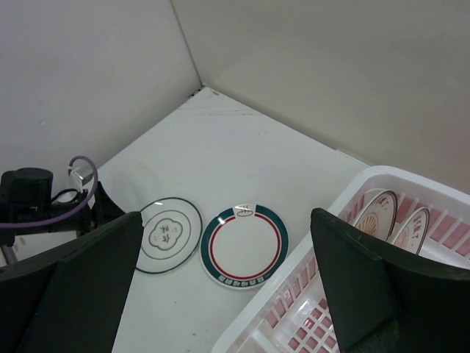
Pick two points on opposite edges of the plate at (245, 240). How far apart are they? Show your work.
Physical size ~ 17.8 cm
Opposite edges: (215, 280), (272, 210)
Apparent size = sqrt((272 - 215)**2 + (280 - 210)**2) = 90 px
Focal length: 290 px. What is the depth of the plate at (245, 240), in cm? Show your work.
Distance from the camera = focal length * physical size / apparent size = 290 * 17.8 / 90 = 57.4 cm
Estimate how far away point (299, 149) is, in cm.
70.4
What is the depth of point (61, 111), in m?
0.724
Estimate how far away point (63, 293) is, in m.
0.081
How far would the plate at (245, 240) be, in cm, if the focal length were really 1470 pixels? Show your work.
Distance from the camera = focal length * physical size / apparent size = 1470 * 17.8 / 90 = 290.7 cm
